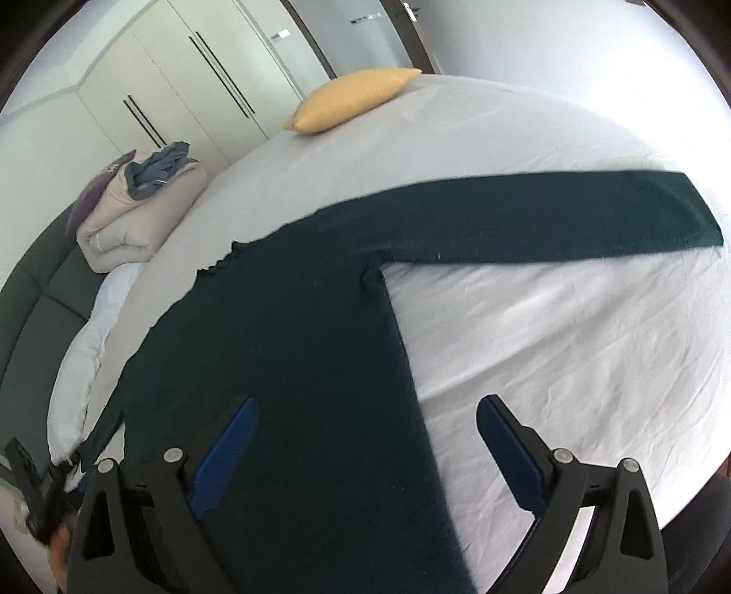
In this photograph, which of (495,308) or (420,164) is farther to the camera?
(420,164)

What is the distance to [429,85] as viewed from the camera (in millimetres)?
598

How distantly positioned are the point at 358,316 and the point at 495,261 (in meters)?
0.123

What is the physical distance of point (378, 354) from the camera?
21.1 cm

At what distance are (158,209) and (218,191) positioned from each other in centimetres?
33.9

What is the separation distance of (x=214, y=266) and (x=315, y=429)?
15.33 inches

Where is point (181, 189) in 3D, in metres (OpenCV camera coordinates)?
(-0.914, -0.619, 1.074)

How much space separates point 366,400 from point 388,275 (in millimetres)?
115

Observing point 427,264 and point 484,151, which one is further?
point 484,151

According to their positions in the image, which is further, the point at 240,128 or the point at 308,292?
the point at 240,128

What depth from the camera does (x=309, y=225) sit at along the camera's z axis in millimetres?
369

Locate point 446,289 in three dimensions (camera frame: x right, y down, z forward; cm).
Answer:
(6.1, -2.0, 21.4)

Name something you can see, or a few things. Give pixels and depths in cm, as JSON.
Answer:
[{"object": "bed", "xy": [571, 343], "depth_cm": 14.9}, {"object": "dark green sweater", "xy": [320, 329], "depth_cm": 24.9}]

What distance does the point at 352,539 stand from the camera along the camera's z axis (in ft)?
0.461

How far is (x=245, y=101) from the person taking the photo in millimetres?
1599

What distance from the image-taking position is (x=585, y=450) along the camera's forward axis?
11.2cm

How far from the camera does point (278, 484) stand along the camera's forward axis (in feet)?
0.597

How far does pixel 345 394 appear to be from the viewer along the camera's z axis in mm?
203
